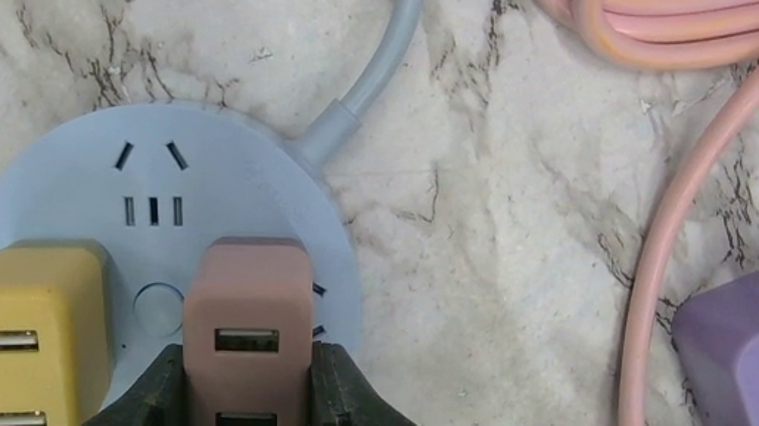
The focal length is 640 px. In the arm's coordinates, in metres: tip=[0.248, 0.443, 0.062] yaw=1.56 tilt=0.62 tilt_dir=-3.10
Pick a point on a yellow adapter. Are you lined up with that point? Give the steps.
Yellow adapter: pixel (27, 347)
Going straight down, the gripper lands at: (255, 355)
Error right in the image ~ -0.047 m
Error up in the image ~ 0.008 m
Image right, in the arm's axes = (cos(yaw), sin(yaw)) = (cos(1.56), sin(1.56)) = (0.011, 1.000)
Image up, in the arm's axes = (-sin(yaw), cos(yaw)) = (-1.000, 0.011)
Move = error right * image right + error up * image up = -0.047 * (0.011, 1.000) + 0.008 * (-1.000, 0.011) = (-0.009, -0.047) m
Goal = tip + move = (0.248, 0.443) + (-0.009, -0.047) = (0.239, 0.396) m
Length of the move = sqrt((-0.009)**2 + (-0.047)**2) = 0.048 m
Lined up (within 0.02 m)? 0.048 >= 0.02, so no
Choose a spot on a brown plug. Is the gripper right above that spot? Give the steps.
Brown plug: pixel (248, 288)
Going straight down, the gripper lands at: (255, 355)
Error right in the image ~ 0.000 m
Error up in the image ~ 0.022 m
Image right, in the arm's axes = (cos(yaw), sin(yaw)) = (cos(1.56), sin(1.56)) = (0.011, 1.000)
Image up, in the arm's axes = (-sin(yaw), cos(yaw)) = (-1.000, 0.011)
Move = error right * image right + error up * image up = 0.000 * (0.011, 1.000) + 0.022 * (-1.000, 0.011) = (-0.022, 0.000) m
Goal = tip + move = (0.248, 0.443) + (-0.022, 0.000) = (0.226, 0.443) m
Length of the move = sqrt((-0.022)**2 + 0.000**2) = 0.022 m
Lined up (within 0.02 m)? 0.022 >= 0.02, so no
